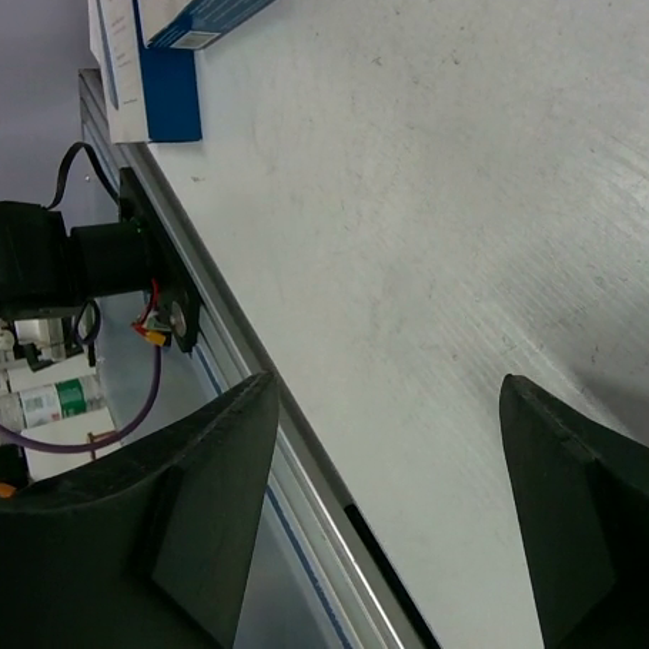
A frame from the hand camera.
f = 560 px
What side-to-side motion aligns the claw with the box near (190, 3)? Use centimeters. Round it. Count left as positive. 9
Along the approach vector, what's the offset from the TCP to the box near (190, 3)? Use centimeters. Round it. 19
